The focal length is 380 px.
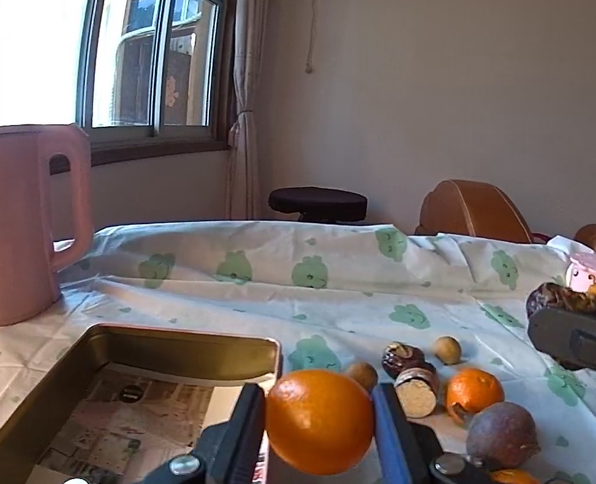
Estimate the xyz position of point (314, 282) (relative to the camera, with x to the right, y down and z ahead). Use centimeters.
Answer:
(2.0, 4.9, 45.4)

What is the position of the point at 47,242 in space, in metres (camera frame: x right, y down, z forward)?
(-0.288, -0.011, 0.363)

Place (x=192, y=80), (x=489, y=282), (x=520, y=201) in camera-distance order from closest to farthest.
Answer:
1. (x=489, y=282)
2. (x=192, y=80)
3. (x=520, y=201)

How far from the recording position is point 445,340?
1.014 feet

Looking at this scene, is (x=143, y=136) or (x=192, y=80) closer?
(x=143, y=136)

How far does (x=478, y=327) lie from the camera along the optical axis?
14.72 inches

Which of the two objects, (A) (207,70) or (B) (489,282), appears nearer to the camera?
(B) (489,282)

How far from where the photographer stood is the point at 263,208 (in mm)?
2609

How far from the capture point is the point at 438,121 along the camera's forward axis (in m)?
2.342

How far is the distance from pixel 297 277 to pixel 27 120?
124.0 centimetres

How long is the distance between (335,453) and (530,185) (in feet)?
8.999

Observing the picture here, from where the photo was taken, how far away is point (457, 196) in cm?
149.8

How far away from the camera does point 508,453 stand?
16.2 cm

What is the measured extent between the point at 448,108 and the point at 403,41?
56.3cm

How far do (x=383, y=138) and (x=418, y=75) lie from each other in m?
0.520

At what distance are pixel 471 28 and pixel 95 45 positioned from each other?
7.499 feet

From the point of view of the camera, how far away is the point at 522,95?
2.129 metres

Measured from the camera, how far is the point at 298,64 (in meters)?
2.472

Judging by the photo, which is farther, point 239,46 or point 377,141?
point 377,141

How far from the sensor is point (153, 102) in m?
1.732

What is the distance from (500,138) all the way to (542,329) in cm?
260.6

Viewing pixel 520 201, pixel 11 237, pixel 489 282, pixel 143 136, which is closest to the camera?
pixel 11 237

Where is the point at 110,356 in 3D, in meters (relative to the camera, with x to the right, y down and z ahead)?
(-0.151, 0.086, 0.261)
